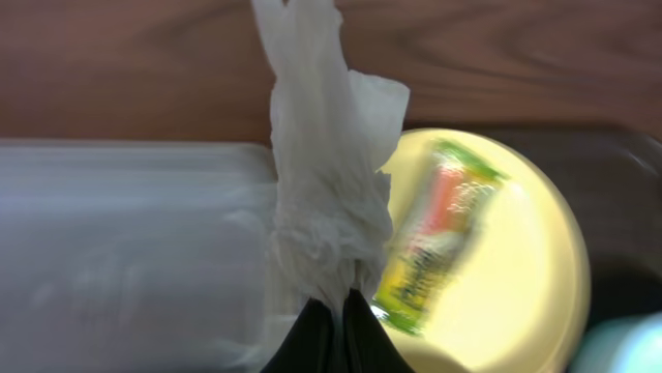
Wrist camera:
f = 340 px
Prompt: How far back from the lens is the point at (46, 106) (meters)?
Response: Around 0.255 meters

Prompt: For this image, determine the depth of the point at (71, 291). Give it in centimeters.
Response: Around 22.3 centimeters

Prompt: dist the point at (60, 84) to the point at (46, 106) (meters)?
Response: Around 0.020 meters

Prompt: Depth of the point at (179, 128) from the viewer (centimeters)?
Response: Around 25.8 centimeters

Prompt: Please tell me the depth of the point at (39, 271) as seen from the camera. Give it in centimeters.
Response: Around 22.5 centimeters

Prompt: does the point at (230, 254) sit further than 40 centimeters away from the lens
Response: Nope

